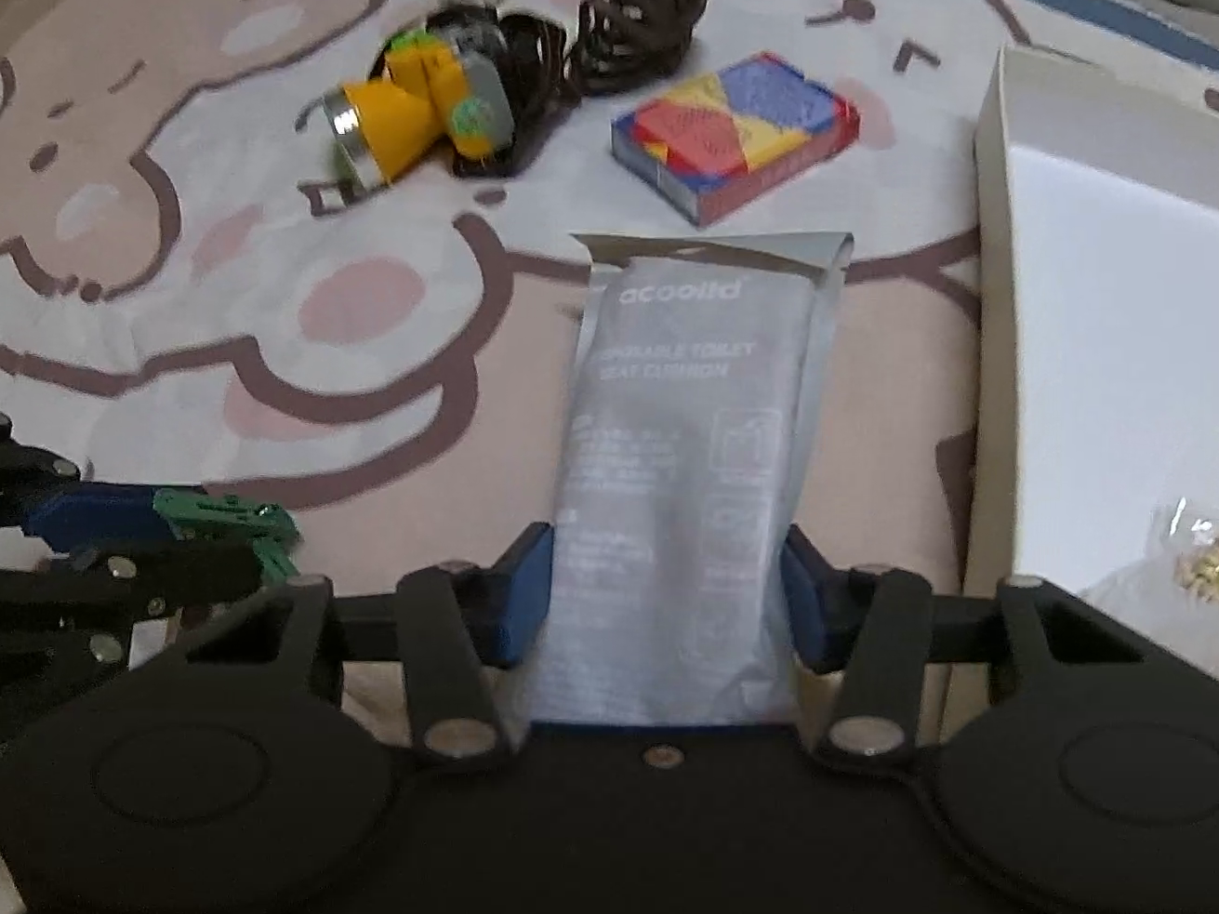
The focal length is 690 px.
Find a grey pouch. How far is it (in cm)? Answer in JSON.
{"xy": [703, 345], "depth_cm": 14.3}
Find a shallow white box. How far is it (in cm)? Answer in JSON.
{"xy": [1189, 328], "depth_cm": 22.7}
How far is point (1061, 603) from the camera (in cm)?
7.7
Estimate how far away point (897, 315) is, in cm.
23.5
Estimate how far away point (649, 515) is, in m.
0.131
